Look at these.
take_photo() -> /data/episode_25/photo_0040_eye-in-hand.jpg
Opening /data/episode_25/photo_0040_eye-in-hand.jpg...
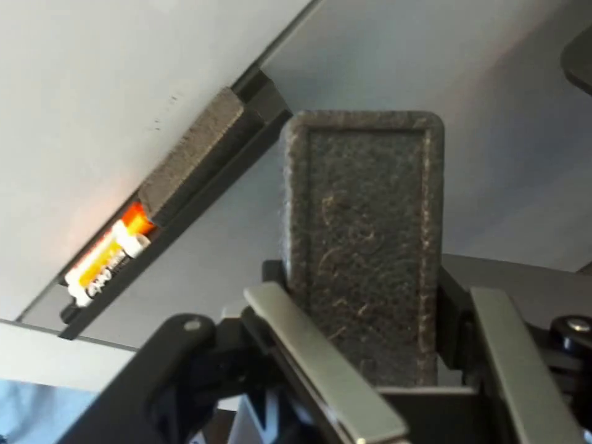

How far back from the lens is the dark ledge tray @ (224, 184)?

42.2 centimeters.

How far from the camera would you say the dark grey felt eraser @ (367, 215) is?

14.1 centimeters.

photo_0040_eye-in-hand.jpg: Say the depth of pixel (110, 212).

50.6 centimeters.

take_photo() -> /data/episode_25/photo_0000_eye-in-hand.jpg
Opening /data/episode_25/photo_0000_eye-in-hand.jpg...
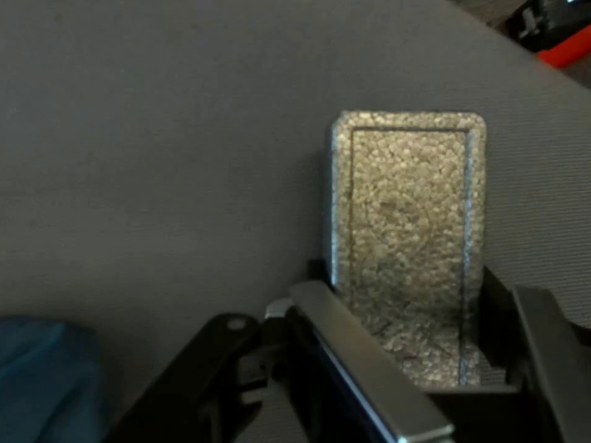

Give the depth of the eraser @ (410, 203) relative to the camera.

13.6 centimeters.

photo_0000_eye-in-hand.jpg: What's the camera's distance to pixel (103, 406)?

15.7 centimeters.

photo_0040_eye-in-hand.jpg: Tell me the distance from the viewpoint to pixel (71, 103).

40.6 centimeters.

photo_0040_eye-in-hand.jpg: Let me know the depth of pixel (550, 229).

91.1 centimeters.

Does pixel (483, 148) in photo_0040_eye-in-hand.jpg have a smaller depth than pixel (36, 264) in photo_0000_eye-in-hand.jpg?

No.

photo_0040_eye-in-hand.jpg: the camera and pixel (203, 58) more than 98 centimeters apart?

No.

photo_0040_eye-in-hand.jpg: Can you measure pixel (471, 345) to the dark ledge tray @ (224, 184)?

32.1 centimeters.

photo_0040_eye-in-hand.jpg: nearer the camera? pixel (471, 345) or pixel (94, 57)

Pixel (471, 345).

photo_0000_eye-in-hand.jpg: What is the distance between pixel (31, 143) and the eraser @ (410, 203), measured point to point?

14.2 centimeters.

